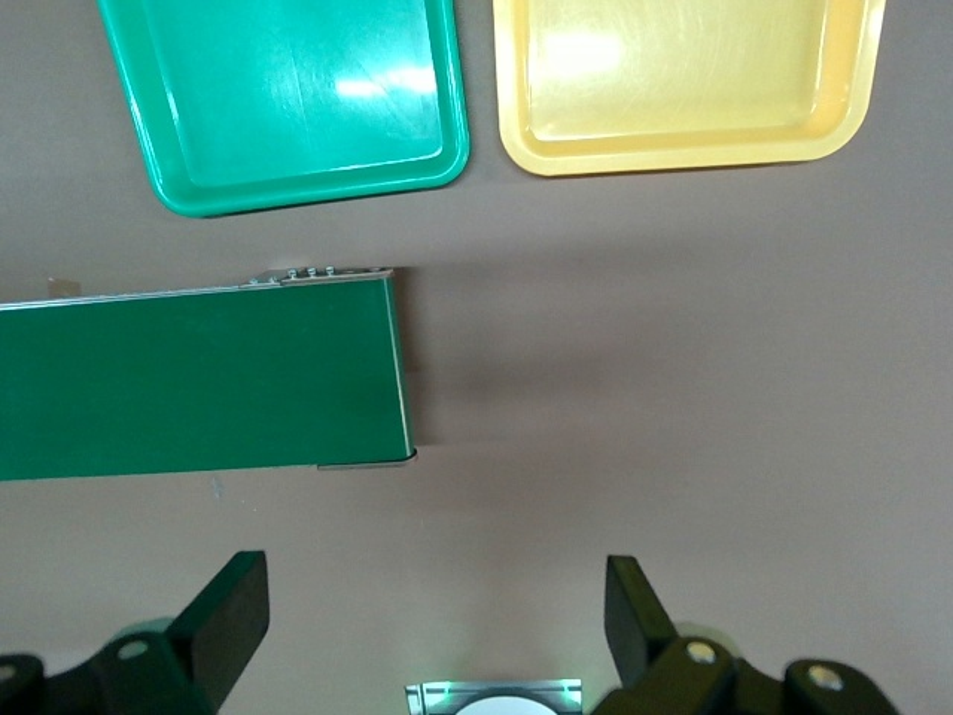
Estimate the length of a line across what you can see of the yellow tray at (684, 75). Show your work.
Actual size ≈ 27.0 cm
Edges: (498, 88), (871, 88)
Size in the image = 871 - 498 = 373 px
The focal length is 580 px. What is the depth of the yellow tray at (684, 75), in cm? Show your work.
Depth = focal length * actual size / size in the image = 580 * 27.0 / 373 = 42.0 cm
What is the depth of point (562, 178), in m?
0.460
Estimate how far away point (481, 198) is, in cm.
46.7
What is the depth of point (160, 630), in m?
0.112
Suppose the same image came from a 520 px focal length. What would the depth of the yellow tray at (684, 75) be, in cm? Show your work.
Depth = focal length * actual size / size in the image = 520 * 27.0 / 373 = 37.6 cm
